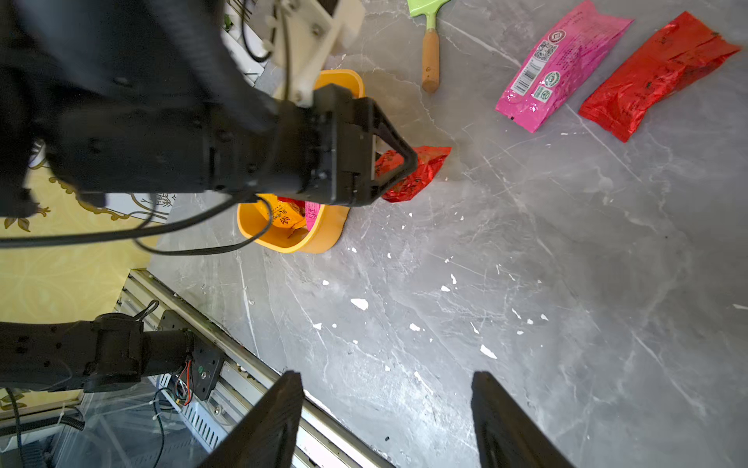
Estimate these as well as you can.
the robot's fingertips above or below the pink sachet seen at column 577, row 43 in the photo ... below
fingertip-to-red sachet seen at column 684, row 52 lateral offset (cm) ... right by 26
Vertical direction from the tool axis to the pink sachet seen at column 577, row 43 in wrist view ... up
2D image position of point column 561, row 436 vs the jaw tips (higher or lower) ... lower
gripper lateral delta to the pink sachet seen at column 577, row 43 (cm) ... right by 19
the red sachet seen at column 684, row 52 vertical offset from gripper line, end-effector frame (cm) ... up by 12
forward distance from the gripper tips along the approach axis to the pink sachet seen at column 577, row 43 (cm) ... 25
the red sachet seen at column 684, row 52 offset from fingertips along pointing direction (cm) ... 20
